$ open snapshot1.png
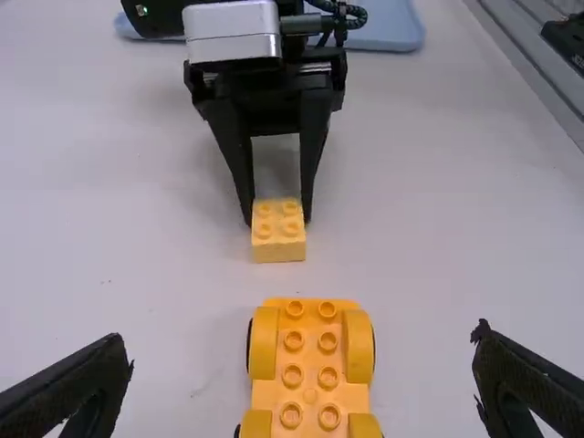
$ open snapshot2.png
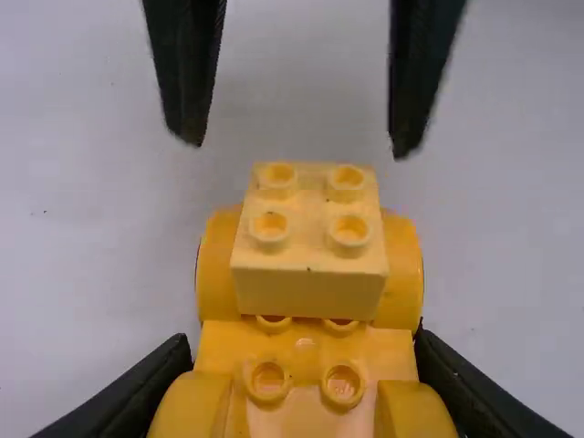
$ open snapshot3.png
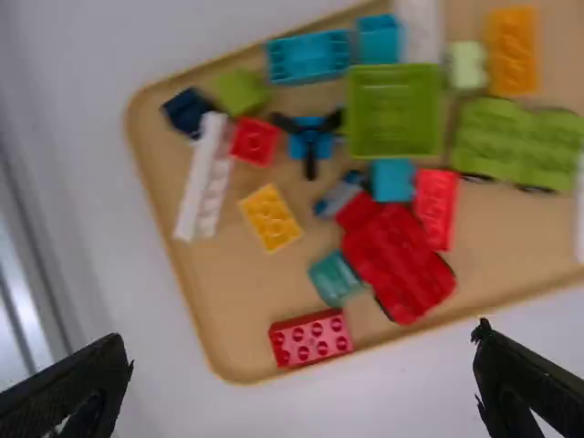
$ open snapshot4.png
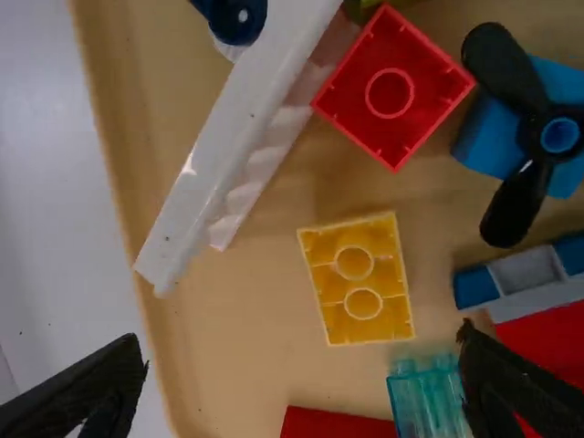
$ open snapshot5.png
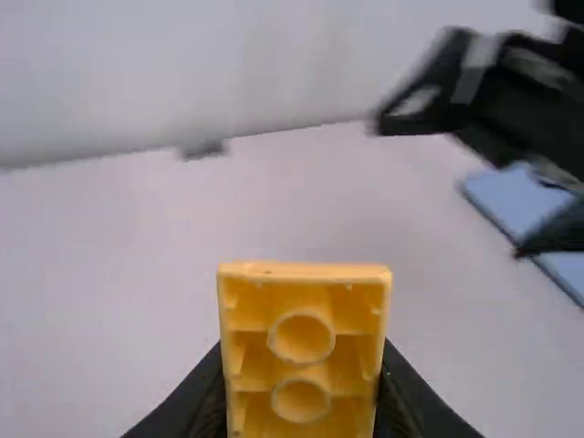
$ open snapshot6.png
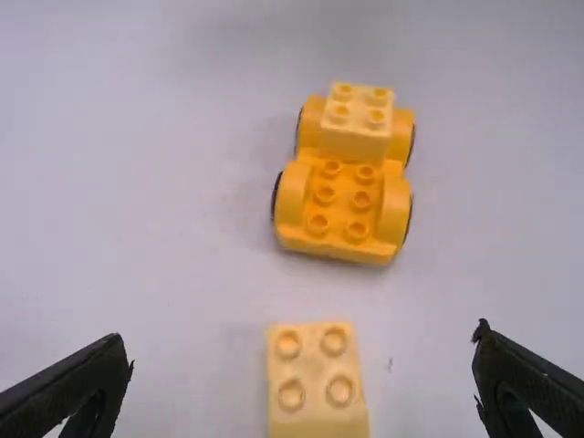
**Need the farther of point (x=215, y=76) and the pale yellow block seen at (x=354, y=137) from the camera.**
point (x=215, y=76)

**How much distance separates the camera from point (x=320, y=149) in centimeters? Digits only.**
17.0

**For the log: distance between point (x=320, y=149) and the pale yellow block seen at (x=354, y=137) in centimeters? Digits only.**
1.8

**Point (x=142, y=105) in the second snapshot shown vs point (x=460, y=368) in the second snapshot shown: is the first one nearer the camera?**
no

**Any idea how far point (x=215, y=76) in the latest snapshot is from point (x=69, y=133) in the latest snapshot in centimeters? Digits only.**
9.9

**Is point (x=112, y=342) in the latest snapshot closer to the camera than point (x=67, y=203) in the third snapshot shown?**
yes

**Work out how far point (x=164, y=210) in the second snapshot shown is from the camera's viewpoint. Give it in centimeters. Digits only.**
13.7

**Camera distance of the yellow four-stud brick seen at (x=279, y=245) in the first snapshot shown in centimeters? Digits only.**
21.2

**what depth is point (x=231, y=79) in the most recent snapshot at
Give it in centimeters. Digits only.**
24.2

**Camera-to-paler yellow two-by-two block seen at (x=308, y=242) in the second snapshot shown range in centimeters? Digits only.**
7.6

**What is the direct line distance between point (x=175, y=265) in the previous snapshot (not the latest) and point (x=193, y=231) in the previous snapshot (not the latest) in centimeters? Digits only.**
4.7

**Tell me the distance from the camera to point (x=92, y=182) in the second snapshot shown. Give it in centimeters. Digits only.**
14.4

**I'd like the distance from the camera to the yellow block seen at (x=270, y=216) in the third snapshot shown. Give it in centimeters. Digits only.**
27.9

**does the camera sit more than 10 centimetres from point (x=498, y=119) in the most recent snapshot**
yes

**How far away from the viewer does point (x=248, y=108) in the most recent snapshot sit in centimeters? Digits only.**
22.6

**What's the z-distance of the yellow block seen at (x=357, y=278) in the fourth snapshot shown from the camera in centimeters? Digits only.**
12.0

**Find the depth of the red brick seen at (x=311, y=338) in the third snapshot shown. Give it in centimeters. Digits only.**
28.7

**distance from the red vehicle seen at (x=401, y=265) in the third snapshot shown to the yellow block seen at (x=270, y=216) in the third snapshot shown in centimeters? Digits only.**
10.6

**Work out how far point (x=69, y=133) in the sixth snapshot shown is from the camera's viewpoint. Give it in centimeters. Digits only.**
21.2

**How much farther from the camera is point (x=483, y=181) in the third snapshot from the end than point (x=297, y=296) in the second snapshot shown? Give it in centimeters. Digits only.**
4.7

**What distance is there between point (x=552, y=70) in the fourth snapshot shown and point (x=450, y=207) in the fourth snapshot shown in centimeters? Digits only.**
5.2

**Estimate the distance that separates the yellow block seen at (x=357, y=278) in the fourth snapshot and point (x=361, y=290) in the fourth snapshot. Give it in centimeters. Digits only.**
0.6

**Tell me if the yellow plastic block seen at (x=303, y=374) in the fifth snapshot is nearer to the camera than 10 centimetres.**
yes

